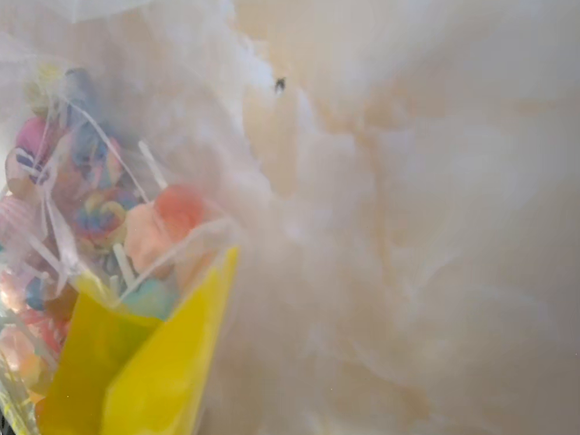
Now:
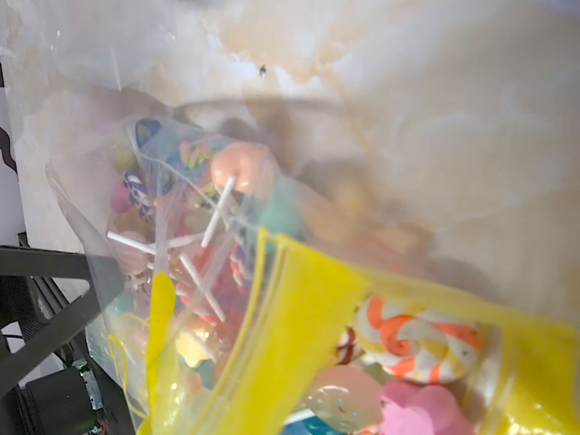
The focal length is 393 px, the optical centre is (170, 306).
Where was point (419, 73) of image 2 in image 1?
[499, 214]
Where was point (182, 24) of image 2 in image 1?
out of view
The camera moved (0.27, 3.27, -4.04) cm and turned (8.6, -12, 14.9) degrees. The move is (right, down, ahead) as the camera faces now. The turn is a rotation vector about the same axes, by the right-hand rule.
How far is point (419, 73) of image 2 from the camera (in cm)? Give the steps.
Same point in image 1: (499, 214)
Lens distortion: small, but non-square pixels can throw off triangulation
Depth: about 9.8 cm
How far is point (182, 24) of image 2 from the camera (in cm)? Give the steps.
Same point in image 1: out of view, so can't triangulate
Depth: about 17.0 cm
